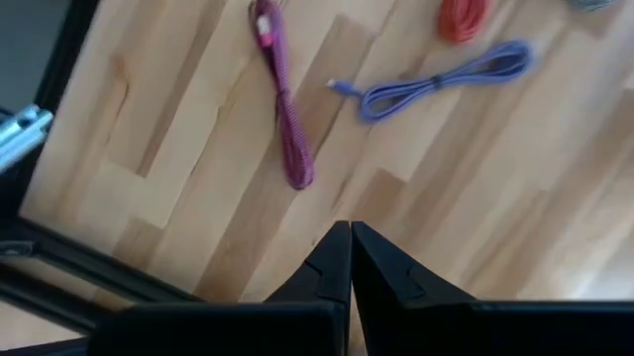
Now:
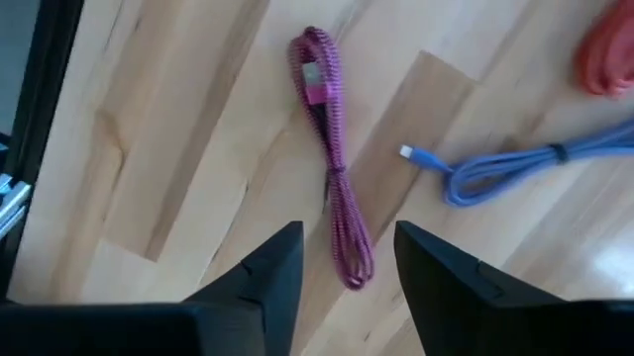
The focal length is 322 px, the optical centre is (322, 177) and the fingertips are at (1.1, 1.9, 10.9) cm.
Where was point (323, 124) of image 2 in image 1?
[272, 61]
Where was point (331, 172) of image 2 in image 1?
[278, 96]
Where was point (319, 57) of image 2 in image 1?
[269, 11]
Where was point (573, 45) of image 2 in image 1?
[437, 9]
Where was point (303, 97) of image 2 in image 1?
[258, 43]
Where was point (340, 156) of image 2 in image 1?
[283, 81]
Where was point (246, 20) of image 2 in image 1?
out of view
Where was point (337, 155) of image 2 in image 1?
[282, 81]
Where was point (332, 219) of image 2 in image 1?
[281, 134]
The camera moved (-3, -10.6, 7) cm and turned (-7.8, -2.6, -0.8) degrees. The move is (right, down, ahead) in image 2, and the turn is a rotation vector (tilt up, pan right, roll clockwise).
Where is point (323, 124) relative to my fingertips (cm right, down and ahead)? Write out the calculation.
Match in image 1: (272, 61)
Lens distortion: small
Without the rotation = (272, 61) rotated by (7.8, 2.6, 0.8) degrees = (286, 9)
Parallax in y = 9 - 124 = -115 px
Pixels from centre = 9 - 177 = -168 px
Depth = (focal length * move down - pixels from centre * move ahead) / parallax = (322 * (-10.6) - (-168) * 7) / (-115) = (-3413.2 - (-1176)) / (-115) = -2237.2 / (-115) = 19.5 cm
Right of the camera = (x - centre x) * depth / focal length = (323 - 322) * 19.5 / 322 = 0.1 cm
Down from the camera = (y - centre y) * depth / focal length = (124 - 177) * 19.5 / 322 = -3.2 cm
Offset = (right, down, depth) - fingertips = (0.1, -3.2, 19.5) - (1.1, 1.9, 10.9) = (-1.0, -5.1, 8.6) cm
Would closing now pinch that exact spot? no
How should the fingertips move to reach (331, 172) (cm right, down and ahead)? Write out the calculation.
Match in image 1: (278, 96)
Lens distortion: small
Without the rotation = (278, 96) rotated by (7.8, 2.6, 0.8) degrees = (293, 47)
Parallax in y = 47 - 172 = -125 px
Pixels from centre = 47 - 177 = -130 px
Depth = (focal length * move down - pixels from centre * move ahead) / parallax = (322 * (-10.6) - (-130) * 7) / (-125) = (-3413.2 - (-910)) / (-125) = -2503.2 / (-125) = 20.0 cm
Right of the camera = (x - centre x) * depth / focal length = (331 - 322) * 20.0 / 322 = 0.6 cm
Down from the camera = (y - centre y) * depth / focal length = (172 - 177) * 20.0 / 322 = -0.3 cm
Offset = (right, down, depth) - fingertips = (0.6, -0.3, 20.0) - (1.1, 1.9, 10.9) = (-0.5, -2.2, 9.1) cm
Would closing now pinch that exact spot? no
